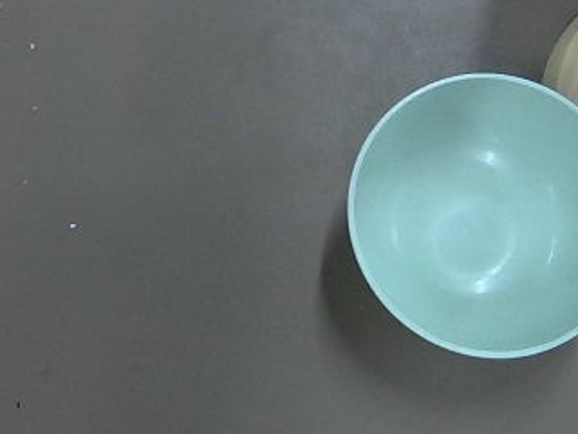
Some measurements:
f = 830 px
Give the 3D distance separating the spot at pixel [492, 308] and the spot at pixel [465, 201].
1. 0.107 m
2. 0.057 m
Answer: 2. 0.057 m
Looking at this photo, what's the depth of the spot at pixel [486, 91]?
1. 0.099 m
2. 0.253 m
3. 0.158 m
4. 0.403 m
Answer: 4. 0.403 m
Depth reading at the spot at pixel [152, 339]?
1. 0.431 m
2. 0.270 m
3. 0.687 m
4. 1.097 m
Answer: 1. 0.431 m
The spot at pixel [492, 308] is how far from the camera?
1. 0.293 m
2. 0.415 m
Answer: 2. 0.415 m
